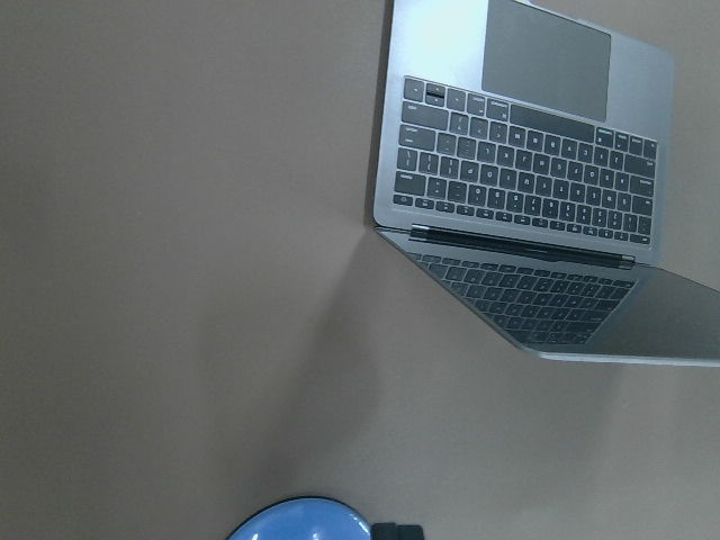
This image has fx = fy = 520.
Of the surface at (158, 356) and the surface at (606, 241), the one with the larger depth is the surface at (606, 241).
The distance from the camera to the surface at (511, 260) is 39 cm.
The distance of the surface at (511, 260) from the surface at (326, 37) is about 22 cm.
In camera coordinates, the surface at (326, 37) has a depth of 40 cm.
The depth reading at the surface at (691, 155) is 54 cm.
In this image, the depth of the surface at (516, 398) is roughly 46 cm.
